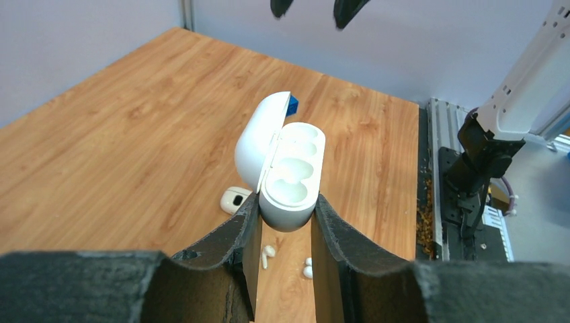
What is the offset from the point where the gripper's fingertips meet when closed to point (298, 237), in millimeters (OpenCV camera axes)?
(13, 92, 288)

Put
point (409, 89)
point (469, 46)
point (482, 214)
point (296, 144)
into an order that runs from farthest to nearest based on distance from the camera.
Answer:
1. point (409, 89)
2. point (469, 46)
3. point (482, 214)
4. point (296, 144)

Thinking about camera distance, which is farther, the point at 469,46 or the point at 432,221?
the point at 469,46

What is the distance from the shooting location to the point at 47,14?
19.35 inches

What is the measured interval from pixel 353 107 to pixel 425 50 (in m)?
0.23

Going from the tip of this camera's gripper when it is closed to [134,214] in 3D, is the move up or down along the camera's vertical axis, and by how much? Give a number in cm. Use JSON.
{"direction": "down", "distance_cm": 5.6}

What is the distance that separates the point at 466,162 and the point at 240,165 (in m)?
0.52

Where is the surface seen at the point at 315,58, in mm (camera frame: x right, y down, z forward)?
(71, -294, 812)

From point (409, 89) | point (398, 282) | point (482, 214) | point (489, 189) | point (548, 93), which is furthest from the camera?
point (409, 89)

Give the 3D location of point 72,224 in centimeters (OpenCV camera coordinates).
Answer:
(-29.7, 8.2, 39.2)

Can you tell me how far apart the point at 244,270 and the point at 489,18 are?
787 mm

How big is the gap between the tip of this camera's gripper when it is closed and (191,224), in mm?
315

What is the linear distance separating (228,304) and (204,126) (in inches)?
21.04

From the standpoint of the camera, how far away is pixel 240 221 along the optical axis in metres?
0.10

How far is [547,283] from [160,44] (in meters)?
0.86

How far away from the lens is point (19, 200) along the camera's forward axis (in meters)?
0.40

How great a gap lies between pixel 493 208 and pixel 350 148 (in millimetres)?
290

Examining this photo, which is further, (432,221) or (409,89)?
(409,89)

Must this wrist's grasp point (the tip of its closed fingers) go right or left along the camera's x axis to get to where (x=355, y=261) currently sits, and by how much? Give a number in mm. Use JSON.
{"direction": "right", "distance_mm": 18}

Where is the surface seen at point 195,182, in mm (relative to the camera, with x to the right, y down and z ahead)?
(-155, 30, 472)

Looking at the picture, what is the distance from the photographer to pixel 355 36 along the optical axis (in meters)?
0.74

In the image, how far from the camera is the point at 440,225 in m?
0.49

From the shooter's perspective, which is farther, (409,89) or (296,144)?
(409,89)

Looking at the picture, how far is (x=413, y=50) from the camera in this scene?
720mm

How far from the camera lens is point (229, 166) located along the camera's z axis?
0.51 meters

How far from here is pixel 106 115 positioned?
53.9 centimetres

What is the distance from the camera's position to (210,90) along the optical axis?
0.64 metres
